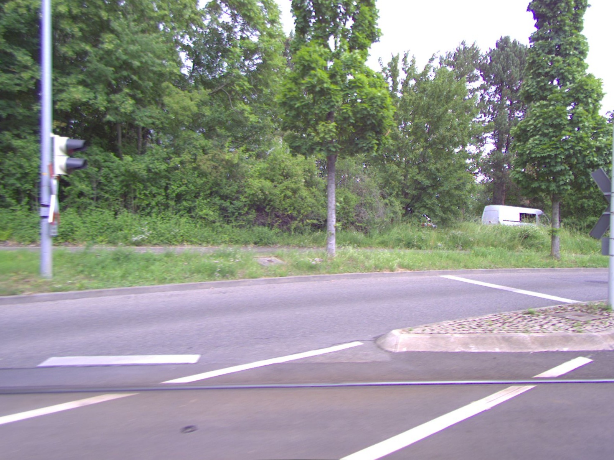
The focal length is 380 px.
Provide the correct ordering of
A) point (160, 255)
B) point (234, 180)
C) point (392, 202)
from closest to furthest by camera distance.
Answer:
point (160, 255) → point (234, 180) → point (392, 202)

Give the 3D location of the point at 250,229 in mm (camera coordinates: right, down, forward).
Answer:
(-2273, -22, 15161)

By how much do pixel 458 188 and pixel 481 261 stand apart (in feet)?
24.2

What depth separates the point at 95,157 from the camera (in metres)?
13.2

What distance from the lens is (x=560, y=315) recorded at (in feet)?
19.0

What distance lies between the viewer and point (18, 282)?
6824 millimetres

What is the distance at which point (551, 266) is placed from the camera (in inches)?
546

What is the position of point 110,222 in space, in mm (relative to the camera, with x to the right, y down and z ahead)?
(-6637, -243, 12682)

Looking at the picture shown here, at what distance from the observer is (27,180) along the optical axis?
12.2m

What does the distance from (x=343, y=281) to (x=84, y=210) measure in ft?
31.5

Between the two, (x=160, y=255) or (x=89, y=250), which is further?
(x=160, y=255)

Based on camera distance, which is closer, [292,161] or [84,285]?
[84,285]

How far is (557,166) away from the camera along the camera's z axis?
14240 millimetres

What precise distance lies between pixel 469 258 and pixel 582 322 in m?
8.28

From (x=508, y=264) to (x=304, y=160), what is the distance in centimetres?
984

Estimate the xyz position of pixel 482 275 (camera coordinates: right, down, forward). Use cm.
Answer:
(514, 128, 1109)

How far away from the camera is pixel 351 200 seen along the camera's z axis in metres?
18.0

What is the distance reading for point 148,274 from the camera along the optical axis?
27.6ft

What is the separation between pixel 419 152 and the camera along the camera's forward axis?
2238cm

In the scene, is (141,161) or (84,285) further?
(141,161)

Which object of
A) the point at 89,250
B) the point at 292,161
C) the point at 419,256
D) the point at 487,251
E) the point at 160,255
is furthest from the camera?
the point at 292,161

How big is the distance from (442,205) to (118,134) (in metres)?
16.2

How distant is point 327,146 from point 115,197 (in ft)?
26.2
